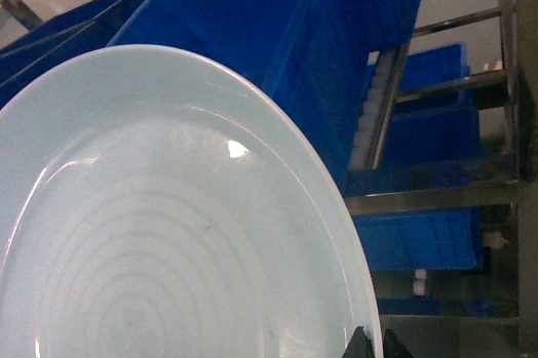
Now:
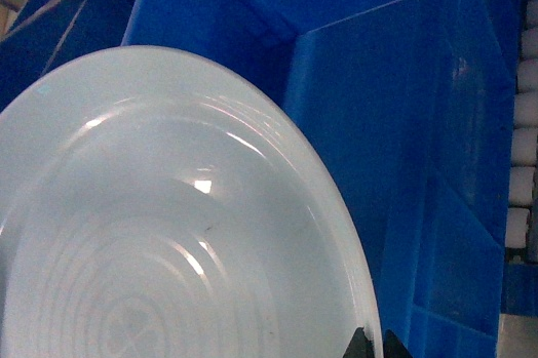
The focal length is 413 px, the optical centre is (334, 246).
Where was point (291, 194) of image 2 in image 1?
moved
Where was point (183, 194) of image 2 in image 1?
moved
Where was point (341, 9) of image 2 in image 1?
[266, 60]
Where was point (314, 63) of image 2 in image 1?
hidden
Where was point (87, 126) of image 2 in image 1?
moved
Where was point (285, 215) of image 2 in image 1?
moved
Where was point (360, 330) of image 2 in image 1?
on the gripper
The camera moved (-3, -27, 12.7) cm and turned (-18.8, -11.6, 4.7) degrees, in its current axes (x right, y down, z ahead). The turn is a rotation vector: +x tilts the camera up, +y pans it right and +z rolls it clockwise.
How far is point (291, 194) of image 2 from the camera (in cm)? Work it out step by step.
In image 1: it moved, so can't triangulate
Depth ≈ 11.0 cm
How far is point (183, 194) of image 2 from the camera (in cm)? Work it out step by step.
In image 1: it moved, so can't triangulate
Depth ≈ 13.0 cm
